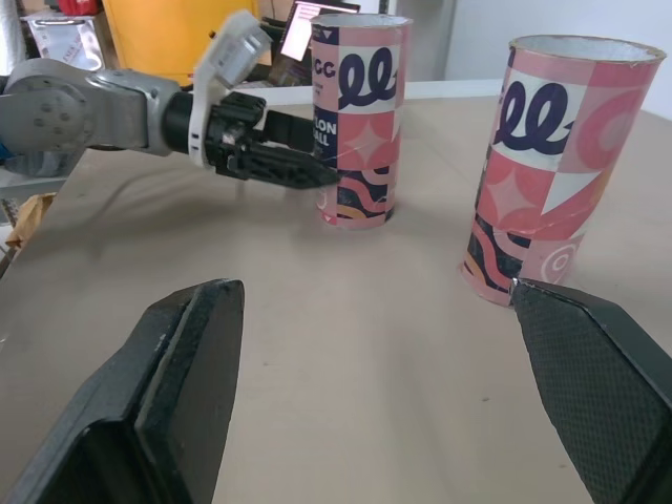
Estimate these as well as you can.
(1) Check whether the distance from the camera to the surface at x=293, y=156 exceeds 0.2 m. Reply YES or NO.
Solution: YES.
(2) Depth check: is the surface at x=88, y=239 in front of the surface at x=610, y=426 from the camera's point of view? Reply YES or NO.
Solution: NO.
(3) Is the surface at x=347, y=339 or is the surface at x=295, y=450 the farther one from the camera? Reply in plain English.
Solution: Checking the surface at x=347, y=339 against the surface at x=295, y=450, the farther from the camera turns out to be the surface at x=347, y=339.
